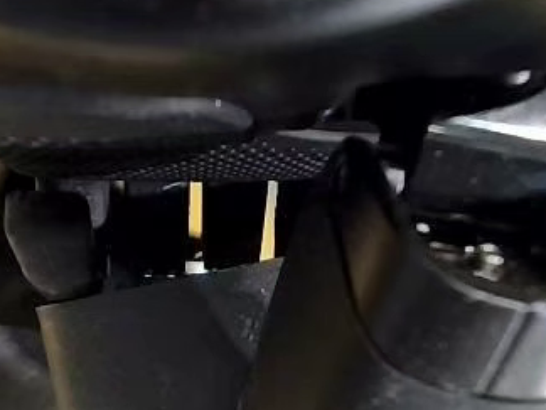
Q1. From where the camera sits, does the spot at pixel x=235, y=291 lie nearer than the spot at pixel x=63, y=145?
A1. no

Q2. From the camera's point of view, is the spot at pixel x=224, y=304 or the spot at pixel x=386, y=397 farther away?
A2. The spot at pixel x=224, y=304, by depth.

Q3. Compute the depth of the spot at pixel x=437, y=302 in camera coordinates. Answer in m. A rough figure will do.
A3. 0.06 metres, roughly.

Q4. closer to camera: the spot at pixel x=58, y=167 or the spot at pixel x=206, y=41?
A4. The spot at pixel x=206, y=41 is nearer the lens.

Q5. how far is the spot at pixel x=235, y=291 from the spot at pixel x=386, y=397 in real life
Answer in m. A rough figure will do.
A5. 0.04 metres or so.

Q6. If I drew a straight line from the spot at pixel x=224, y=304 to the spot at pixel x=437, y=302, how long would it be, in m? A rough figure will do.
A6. ~0.04 metres

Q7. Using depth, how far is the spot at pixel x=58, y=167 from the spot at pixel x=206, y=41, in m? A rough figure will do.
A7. About 0.04 metres apart.

